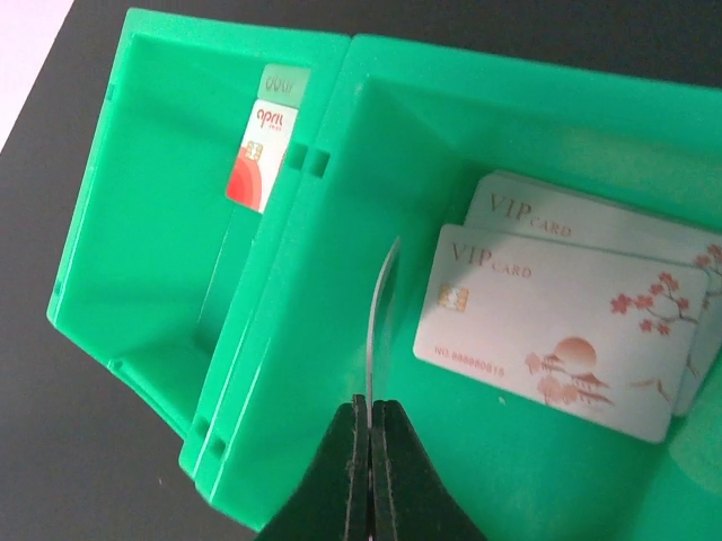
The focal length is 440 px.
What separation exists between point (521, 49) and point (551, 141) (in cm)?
8.3

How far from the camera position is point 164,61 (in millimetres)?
183

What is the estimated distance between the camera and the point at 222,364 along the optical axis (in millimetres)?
133

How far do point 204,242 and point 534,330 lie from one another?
17.3 cm

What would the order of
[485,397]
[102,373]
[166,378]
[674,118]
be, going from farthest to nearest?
[102,373] > [166,378] > [485,397] > [674,118]

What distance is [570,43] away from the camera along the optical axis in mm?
160

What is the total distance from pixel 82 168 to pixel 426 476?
1.262 ft

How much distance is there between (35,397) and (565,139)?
438mm

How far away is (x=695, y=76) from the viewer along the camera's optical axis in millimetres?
140

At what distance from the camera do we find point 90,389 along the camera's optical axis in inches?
12.66

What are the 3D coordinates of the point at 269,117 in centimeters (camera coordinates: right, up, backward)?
(-4.4, 7.8, -22.2)

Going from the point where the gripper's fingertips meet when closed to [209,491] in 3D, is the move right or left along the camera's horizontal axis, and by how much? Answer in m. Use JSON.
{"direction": "left", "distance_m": 0.047}

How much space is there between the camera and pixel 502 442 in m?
0.161

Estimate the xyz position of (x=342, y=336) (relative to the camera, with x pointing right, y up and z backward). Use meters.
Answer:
(-0.005, -0.022, -0.151)

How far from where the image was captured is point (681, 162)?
0.293ft

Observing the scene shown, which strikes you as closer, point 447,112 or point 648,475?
point 447,112

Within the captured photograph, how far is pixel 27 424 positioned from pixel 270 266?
38.0 centimetres

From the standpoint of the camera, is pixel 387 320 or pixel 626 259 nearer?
pixel 626 259

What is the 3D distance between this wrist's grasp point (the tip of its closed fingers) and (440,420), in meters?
0.088

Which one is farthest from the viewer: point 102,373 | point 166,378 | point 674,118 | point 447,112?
point 102,373

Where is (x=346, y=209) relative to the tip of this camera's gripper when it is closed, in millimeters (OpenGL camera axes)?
(-5, 51, -30)

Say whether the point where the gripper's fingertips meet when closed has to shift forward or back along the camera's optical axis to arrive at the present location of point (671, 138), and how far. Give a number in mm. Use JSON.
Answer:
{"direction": "back", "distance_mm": 19}

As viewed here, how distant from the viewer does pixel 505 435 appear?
6.34 inches

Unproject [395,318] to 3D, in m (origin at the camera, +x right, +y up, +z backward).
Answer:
(0.016, -0.019, -0.179)

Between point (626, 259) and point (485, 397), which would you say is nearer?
point (626, 259)

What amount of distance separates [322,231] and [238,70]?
3.55 inches

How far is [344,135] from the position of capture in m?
0.114
